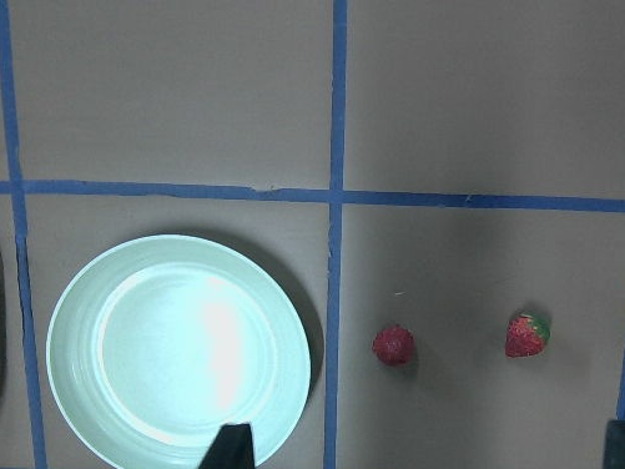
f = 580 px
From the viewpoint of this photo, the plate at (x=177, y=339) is four hundred fifty-three millimetres away.
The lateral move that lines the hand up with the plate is one hundred seventy-nine millimetres left.
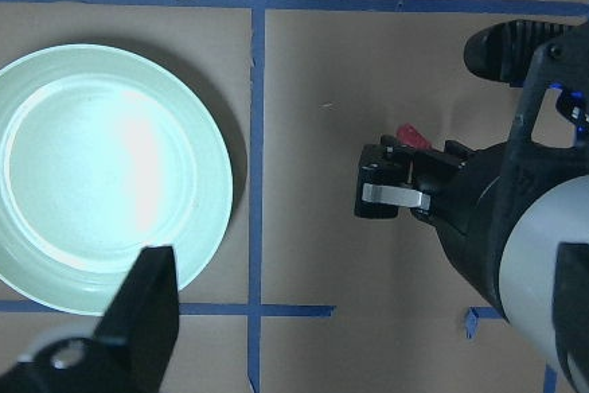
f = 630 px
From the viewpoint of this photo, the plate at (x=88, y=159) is four hundred fifty-four millimetres away.
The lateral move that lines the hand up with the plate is one hundred eighty-four millimetres left.
